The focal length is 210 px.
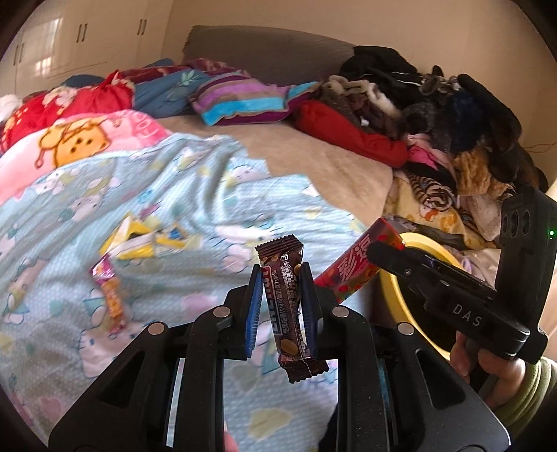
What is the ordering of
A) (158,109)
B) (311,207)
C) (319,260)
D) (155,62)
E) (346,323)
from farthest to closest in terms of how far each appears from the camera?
1. (155,62)
2. (158,109)
3. (311,207)
4. (319,260)
5. (346,323)

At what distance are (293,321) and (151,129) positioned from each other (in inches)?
22.10

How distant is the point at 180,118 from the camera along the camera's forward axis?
0.672 m

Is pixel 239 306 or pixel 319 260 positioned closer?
pixel 239 306

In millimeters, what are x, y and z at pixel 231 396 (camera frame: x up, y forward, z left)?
(-152, 136, 40)

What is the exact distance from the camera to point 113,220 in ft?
0.736

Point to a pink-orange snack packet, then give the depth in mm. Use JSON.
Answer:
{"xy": [111, 296], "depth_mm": 159}

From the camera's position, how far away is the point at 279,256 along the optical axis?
0.117m

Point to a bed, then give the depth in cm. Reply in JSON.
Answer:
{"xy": [313, 156], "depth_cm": 62.2}

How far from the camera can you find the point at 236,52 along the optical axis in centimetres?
132.9

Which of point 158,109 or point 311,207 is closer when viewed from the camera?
point 311,207

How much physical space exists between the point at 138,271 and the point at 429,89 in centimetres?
119.7

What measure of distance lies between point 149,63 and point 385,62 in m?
2.712

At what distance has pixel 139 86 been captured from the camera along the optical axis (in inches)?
21.30

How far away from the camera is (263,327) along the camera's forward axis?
0.193 metres

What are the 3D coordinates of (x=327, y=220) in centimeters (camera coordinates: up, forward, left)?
(0.1, 35.0, -8.2)

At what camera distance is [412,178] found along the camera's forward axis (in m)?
0.796

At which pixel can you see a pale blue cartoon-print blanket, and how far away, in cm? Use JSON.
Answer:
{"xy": [173, 194], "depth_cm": 30.7}

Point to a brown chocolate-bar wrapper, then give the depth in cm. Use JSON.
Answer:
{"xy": [287, 309], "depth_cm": 10.6}

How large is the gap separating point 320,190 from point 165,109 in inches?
25.81

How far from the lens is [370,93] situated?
0.774 m
